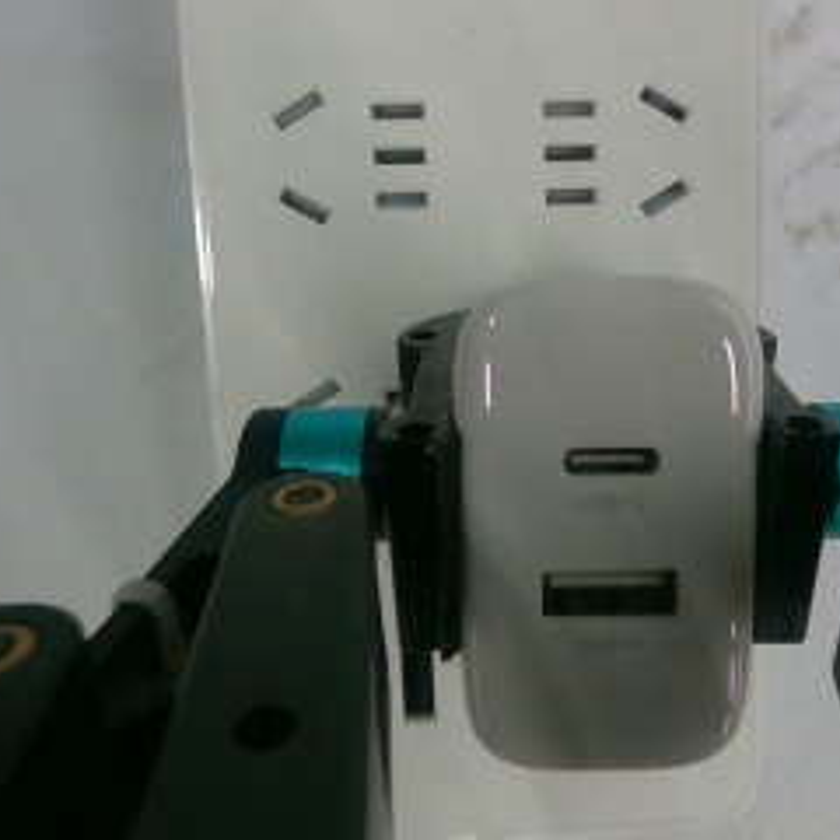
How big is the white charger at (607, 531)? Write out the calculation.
Actual span ≈ 5.6 cm
Edges: (607, 281), (607, 768)
Span in the image = 768 − 281 = 487 px
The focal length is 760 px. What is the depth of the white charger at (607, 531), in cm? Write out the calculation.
Depth = focal length × actual span ÷ span in the image = 760 × 5.6 ÷ 487 = 8.7 cm
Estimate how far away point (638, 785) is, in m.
0.129
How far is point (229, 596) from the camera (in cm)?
6.1
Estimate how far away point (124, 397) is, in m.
0.143
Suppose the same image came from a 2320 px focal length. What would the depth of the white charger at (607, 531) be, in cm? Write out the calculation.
Depth = focal length × actual span ÷ span in the image = 2320 × 5.6 ÷ 487 = 26.7 cm
